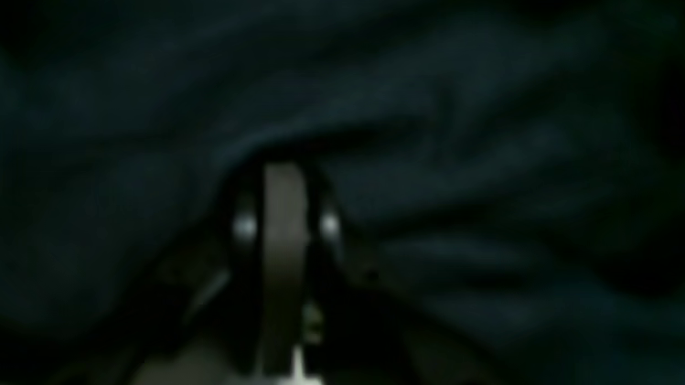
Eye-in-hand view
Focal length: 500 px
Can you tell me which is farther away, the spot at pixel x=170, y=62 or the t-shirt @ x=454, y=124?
t-shirt @ x=454, y=124

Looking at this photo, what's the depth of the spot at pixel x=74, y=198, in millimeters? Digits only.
110

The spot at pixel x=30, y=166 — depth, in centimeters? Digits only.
10.9

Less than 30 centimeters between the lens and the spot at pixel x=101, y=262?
yes

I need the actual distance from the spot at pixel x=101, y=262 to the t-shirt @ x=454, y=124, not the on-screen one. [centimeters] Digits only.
10.3

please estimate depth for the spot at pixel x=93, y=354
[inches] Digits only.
2.4

